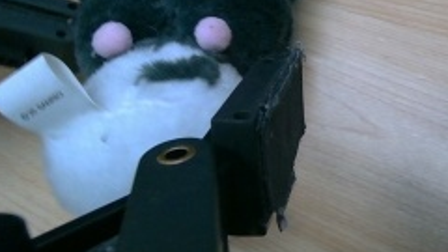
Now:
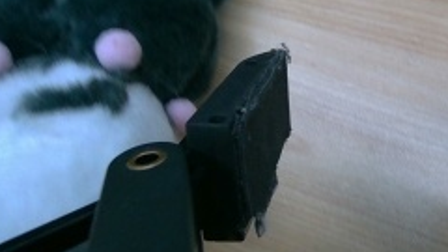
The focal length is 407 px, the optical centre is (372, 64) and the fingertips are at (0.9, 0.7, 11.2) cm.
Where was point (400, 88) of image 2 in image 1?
out of view
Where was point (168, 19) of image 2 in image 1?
[252, 9]
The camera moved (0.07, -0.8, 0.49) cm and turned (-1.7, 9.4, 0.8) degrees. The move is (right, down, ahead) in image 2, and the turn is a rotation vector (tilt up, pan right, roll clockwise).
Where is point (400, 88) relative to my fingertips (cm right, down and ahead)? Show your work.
In image 1: out of view, so can't triangulate
Depth ≈ 15.1 cm
Right of the camera = (x - centre x) · depth / focal length = (400 - 372) · 15.1 / 407 = 1.0 cm
Down from the camera = (y - centre y) · depth / focal length = (88 - 64) · 15.1 / 407 = 0.9 cm
Offset = (right, down, depth) - fingertips = (1.0, 0.9, 15.1) - (0.9, 0.7, 11.2) = (0.1, 0.2, 3.9) cm
Between the fingers? no
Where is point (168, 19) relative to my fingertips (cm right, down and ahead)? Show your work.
In image 1: (252, 9)
Lens distortion: small
With the camera's turn undone = (252, 9) rotated by (1.7, -9.4, -0.8) degrees = (173, -5)
Shift in y = -5 - 19 = -24 px
Pixels from centre = -5 - 64 = -69 px
Depth = (focal length · move down - pixels from centre · move ahead) / shift = (407 · (-0.8) - (-69) · 0.49) / (-24) = (-325.6 - (-33.81)) / (-24) = -291.79 / (-24) = 12.2 cm
Right of the camera = (x - centre x) · depth / focal length = (168 - 372) · 12.2 / 407 = -6.1 cm
Down from the camera = (y - centre y) · depth / focal length = (19 - 64) · 12.2 / 407 = -1.3 cm
Offset = (right, down, depth) - fingertips = (-6.1, -1.3, 12.2) - (0.9, 0.7, 11.2) = (-7.0, -2.0, 1.0) cm
Between the fingers? no
